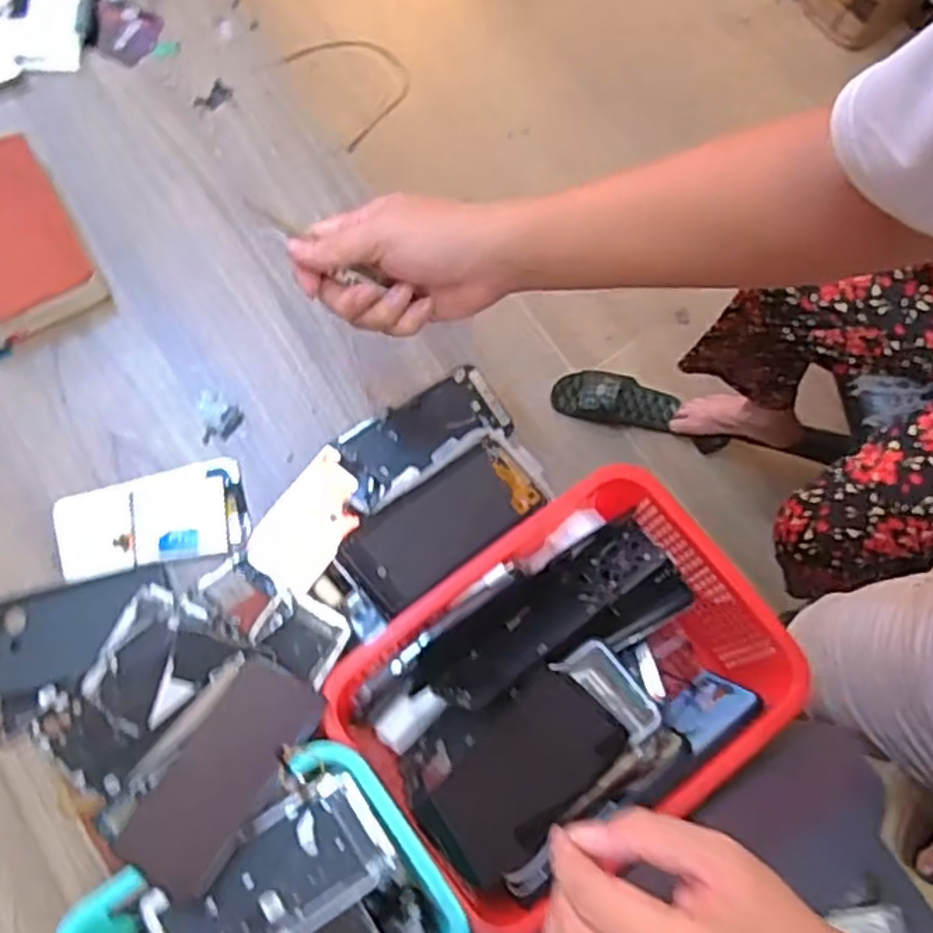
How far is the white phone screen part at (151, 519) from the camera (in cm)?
67.9
